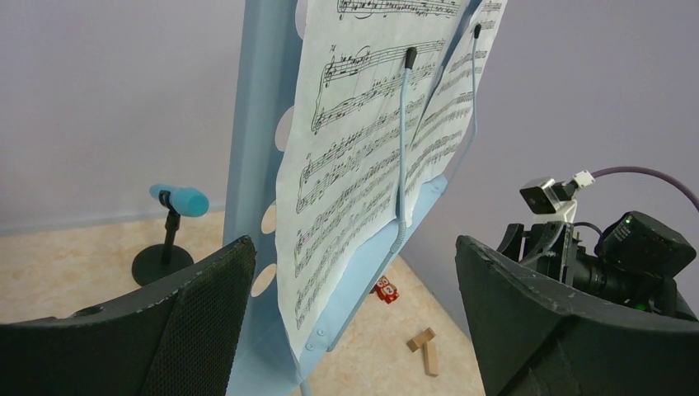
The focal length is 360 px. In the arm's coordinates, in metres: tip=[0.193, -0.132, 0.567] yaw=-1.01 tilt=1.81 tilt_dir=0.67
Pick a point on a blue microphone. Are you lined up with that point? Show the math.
Blue microphone: pixel (188, 200)
Where the gripper would land if it went straight down: (280, 373)
Offset right in the picture ≈ -0.148 m
Offset up in the picture ≈ 0.316 m
Picture right, in the arm's axes = (cos(yaw), sin(yaw)) = (cos(-1.01), sin(-1.01)) = (0.532, -0.847)
Picture up, in the arm's axes = (-sin(yaw), cos(yaw)) = (0.847, 0.532)
Move = offset right × picture right + offset up × picture up = -0.148 × (0.532, -0.847) + 0.316 × (0.847, 0.532) = (0.189, 0.293) m
Goal = tip + move = (0.193, -0.132) + (0.189, 0.293) = (0.382, 0.161) m
Length of the move = √(0.189² + 0.293²) = 0.349 m
Lined up (within 0.02 m)? 0.349 ≥ 0.02, so no
